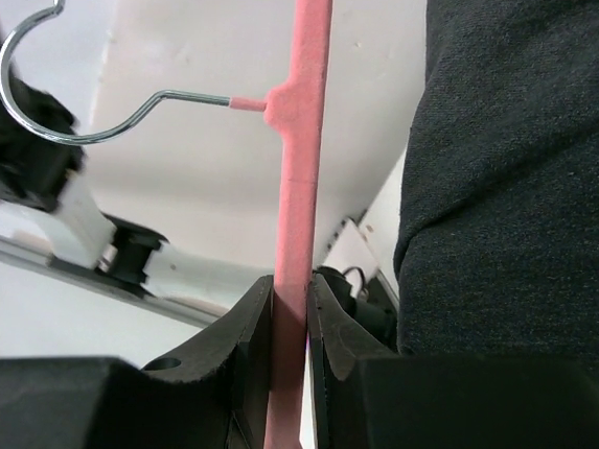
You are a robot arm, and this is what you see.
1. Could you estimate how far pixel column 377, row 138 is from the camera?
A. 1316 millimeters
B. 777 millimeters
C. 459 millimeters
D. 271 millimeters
B.
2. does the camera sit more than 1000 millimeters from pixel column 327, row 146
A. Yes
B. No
B.
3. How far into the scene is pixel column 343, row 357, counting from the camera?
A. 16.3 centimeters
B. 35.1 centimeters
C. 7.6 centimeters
C.
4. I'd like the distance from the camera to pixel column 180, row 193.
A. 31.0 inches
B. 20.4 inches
A.
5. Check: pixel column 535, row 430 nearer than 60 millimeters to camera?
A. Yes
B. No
A.
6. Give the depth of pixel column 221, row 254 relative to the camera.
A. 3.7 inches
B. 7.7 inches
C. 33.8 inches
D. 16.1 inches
C.
